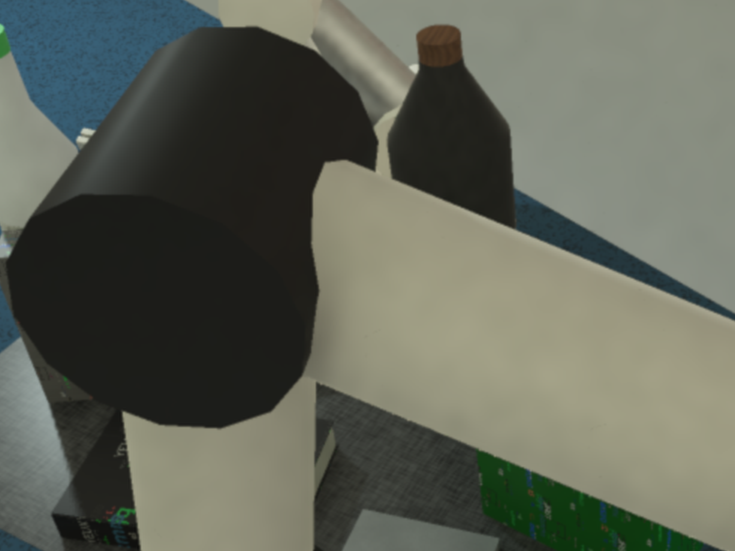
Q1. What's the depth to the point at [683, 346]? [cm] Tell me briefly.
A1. It's roughly 40.4cm from the lens.

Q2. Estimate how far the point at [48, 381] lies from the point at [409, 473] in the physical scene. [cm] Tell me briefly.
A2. Roughly 31.8cm in a straight line.

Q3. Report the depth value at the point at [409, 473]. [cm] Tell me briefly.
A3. 89.2cm.

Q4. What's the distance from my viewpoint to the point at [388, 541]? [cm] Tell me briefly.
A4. Somewhere near 83.3cm.

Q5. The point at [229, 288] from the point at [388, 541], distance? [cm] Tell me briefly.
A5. Around 48.4cm, point to point.

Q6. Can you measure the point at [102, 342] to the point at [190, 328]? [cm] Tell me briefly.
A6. About 3.6cm apart.

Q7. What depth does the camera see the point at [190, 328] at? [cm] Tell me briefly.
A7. Looks like 40.6cm.

